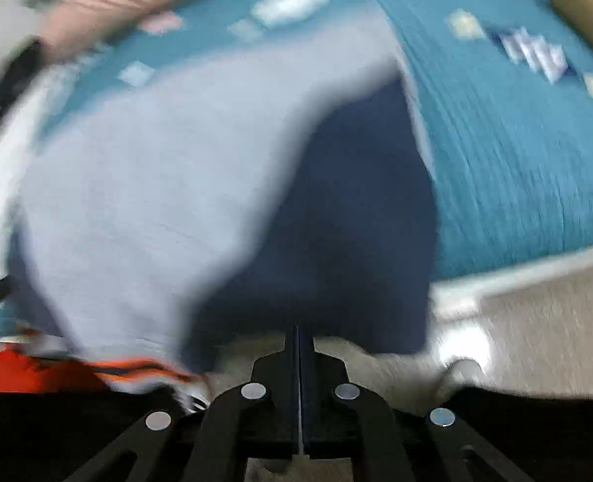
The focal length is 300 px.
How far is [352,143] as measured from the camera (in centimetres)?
16.6

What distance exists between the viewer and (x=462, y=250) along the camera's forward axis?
137 mm

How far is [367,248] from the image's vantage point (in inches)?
5.65

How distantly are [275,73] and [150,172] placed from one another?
0.123 metres

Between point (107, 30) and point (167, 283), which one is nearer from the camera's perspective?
point (167, 283)

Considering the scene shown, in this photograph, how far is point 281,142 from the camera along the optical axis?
18.0 cm

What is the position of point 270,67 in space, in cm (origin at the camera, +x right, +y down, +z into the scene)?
(-2.1, -14.3, 22.0)

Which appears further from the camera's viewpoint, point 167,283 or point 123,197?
point 123,197

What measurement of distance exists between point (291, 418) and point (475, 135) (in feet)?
0.589

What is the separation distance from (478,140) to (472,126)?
0.039ft

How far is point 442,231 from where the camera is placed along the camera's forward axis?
0.143 m

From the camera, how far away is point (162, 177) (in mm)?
201

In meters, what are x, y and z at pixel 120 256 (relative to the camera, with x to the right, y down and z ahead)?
(-0.123, 0.009, 0.188)

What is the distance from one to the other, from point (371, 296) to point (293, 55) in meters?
0.202

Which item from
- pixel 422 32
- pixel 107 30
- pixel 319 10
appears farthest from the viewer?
pixel 107 30

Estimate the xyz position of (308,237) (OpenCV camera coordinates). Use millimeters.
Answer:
(6, -2, 154)

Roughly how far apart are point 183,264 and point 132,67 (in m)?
0.371

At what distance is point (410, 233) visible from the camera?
14.1 centimetres

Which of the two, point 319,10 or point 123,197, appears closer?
point 123,197

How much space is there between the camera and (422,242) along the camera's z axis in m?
0.138

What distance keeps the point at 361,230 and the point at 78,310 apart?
215 millimetres

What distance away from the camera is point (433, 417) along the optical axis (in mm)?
64

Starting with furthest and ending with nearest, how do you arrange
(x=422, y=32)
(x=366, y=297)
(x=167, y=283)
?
(x=422, y=32) → (x=167, y=283) → (x=366, y=297)
